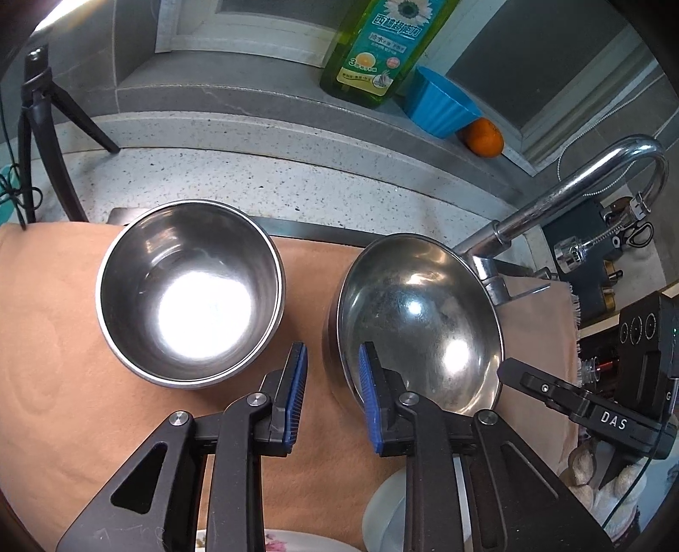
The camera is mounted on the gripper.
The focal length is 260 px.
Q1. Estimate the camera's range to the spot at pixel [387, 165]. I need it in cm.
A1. That's 31.5 centimetres.

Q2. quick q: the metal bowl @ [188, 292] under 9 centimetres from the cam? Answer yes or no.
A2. No.

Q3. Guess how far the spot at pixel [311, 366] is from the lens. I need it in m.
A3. Roughly 0.182 metres from the viewpoint.

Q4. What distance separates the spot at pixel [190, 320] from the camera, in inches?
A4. Roughly 5.9 inches.

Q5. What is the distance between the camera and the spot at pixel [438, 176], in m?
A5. Looks like 0.336 metres.

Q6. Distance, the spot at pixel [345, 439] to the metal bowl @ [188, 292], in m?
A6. Approximately 0.153 metres.

